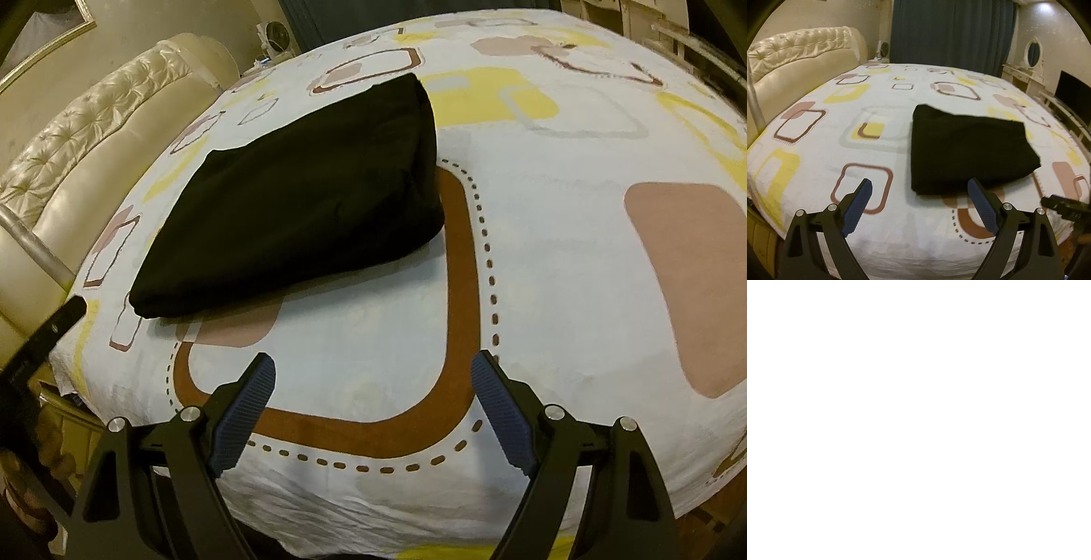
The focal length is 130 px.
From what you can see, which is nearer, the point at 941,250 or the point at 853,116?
the point at 941,250

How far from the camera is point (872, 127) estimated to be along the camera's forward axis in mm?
366

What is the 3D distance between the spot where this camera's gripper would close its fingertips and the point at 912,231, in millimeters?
107

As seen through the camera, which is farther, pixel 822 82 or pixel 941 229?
pixel 822 82

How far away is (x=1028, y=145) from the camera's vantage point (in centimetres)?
27.4

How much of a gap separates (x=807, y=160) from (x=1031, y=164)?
547 mm

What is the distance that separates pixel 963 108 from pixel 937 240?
0.470 m

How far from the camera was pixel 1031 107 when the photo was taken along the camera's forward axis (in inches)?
28.73

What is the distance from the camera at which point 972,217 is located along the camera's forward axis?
18.8cm

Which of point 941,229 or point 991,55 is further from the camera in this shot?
point 991,55

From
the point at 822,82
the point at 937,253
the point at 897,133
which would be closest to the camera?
the point at 937,253

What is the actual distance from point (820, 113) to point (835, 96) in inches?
6.94

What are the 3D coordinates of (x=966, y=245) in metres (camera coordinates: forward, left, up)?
(0.152, -0.073, -0.158)

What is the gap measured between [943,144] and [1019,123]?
27.5cm

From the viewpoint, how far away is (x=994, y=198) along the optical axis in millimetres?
77

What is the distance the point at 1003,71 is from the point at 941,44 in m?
1.534

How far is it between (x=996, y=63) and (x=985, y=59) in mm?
299

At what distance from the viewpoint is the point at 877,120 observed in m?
0.395

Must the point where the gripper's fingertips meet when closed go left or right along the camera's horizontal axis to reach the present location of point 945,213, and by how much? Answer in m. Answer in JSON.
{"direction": "right", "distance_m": 0.043}

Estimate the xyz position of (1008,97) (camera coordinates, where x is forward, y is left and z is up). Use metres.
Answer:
(0.747, -0.626, 0.322)

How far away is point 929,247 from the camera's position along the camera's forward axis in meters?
0.153

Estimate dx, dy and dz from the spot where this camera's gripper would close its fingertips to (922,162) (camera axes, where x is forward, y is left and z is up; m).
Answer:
(0.099, -0.005, 0.003)

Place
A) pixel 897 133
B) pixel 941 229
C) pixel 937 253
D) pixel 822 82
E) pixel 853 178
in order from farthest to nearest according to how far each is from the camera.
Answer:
1. pixel 822 82
2. pixel 897 133
3. pixel 853 178
4. pixel 941 229
5. pixel 937 253

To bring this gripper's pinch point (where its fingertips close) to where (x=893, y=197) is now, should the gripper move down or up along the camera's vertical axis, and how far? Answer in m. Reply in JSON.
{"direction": "down", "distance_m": 0.057}

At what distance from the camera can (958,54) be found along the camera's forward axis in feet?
7.572

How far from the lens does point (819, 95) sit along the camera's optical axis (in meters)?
0.556

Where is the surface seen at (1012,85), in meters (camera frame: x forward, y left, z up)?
(1.236, -1.137, 0.716)
